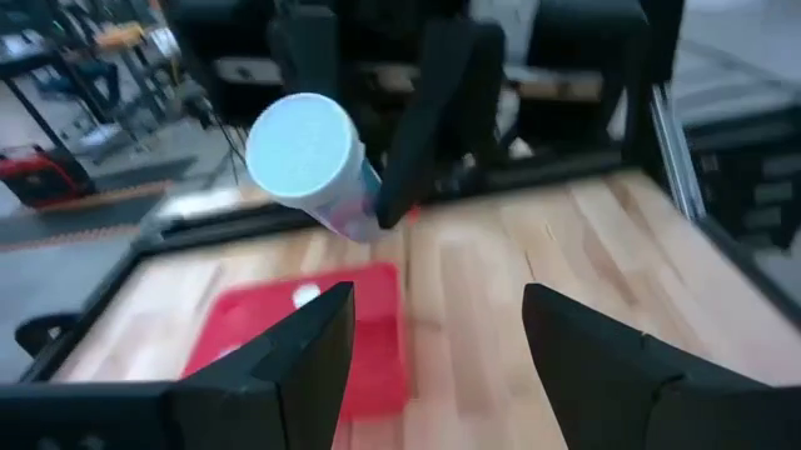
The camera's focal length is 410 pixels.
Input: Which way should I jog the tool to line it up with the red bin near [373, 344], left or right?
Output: left
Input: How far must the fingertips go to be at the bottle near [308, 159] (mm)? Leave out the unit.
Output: 51
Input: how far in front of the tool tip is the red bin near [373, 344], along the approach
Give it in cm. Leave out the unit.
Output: 22.8
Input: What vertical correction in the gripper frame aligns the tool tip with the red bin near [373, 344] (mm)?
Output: down 179
